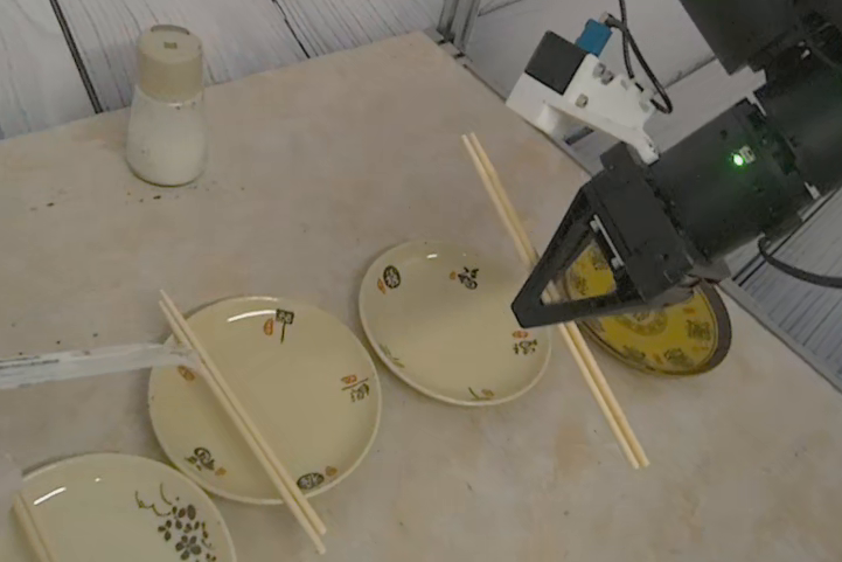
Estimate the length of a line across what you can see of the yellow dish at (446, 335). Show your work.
Real size: about 13.9 cm
Opposite edges: (418, 241), (479, 405)
Size in pixels = sqrt((479 - 418)^2 + (405 - 241)^2) = 175 px
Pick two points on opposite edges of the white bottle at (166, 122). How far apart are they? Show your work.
Real size: about 11.9 cm
Opposite edges: (166, 25), (166, 185)
Size in pixels = 185 - 25 = 160 px
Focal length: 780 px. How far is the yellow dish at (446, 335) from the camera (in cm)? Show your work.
Distance = focal length * real size / size in pixels = 780 * 13.9 / 175 = 62.0 cm
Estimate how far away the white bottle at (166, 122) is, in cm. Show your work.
Distance = focal length * real size / size in pixels = 780 * 11.9 / 160 = 58.0 cm
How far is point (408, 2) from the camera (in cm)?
88.9
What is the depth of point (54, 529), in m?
0.423
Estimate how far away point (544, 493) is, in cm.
52.4
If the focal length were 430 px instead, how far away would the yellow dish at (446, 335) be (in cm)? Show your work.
Distance = focal length * real size / size in pixels = 430 * 13.9 / 175 = 34.2 cm
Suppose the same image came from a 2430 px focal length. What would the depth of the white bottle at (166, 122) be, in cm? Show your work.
Distance = focal length * real size / size in pixels = 2430 * 11.9 / 160 = 180.7 cm
